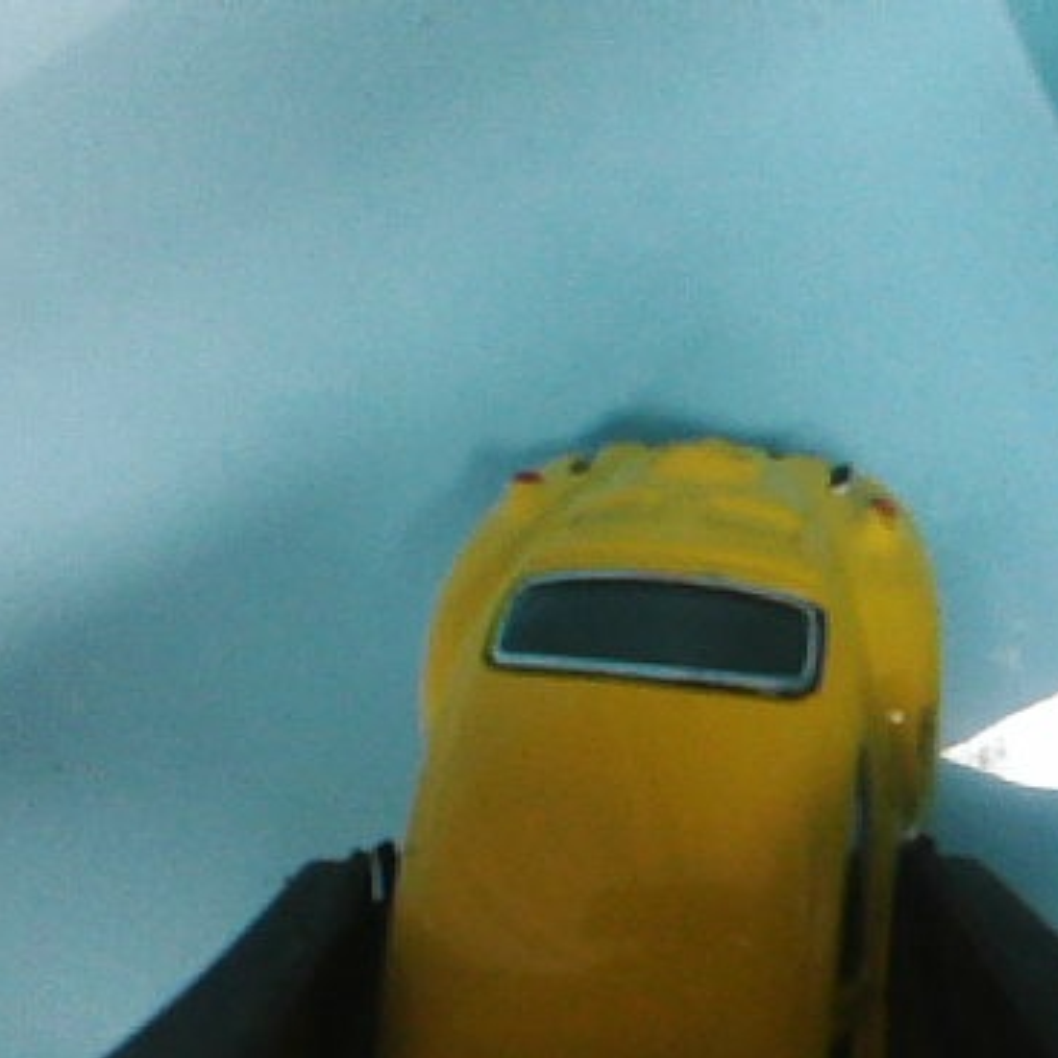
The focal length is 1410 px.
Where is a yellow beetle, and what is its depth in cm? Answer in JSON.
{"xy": [678, 707], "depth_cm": 10.9}
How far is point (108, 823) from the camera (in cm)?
15.7
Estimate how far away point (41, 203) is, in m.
0.151
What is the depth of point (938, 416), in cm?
15.1
